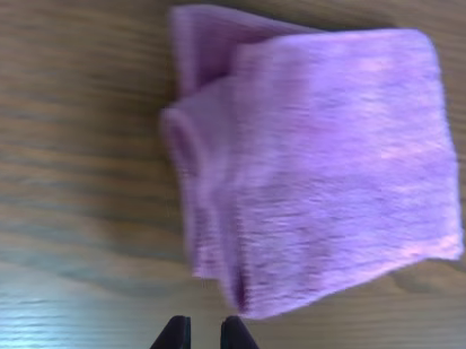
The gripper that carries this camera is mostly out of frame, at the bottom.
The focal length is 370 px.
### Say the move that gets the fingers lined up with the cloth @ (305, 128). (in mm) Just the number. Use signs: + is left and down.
[-48, -28]

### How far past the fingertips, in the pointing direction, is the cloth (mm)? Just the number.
101

